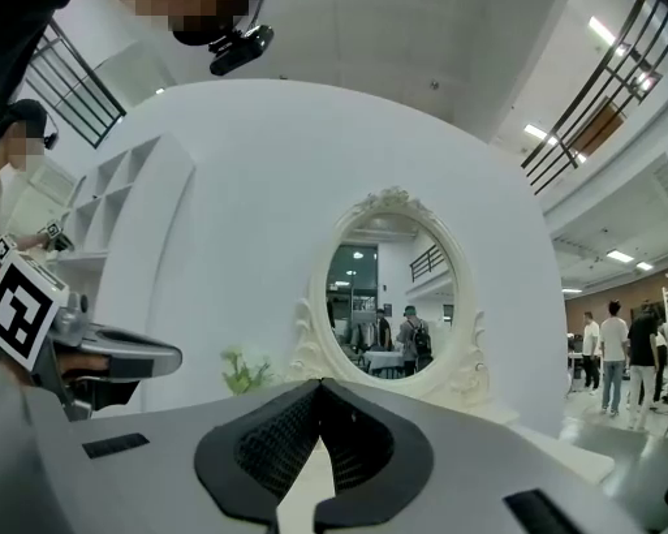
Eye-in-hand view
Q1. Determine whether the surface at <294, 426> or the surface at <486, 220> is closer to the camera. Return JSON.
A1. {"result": "surface at <294, 426>"}

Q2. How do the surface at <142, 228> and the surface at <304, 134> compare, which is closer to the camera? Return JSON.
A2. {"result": "surface at <142, 228>"}

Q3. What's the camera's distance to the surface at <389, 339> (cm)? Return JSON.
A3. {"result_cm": 58.4}

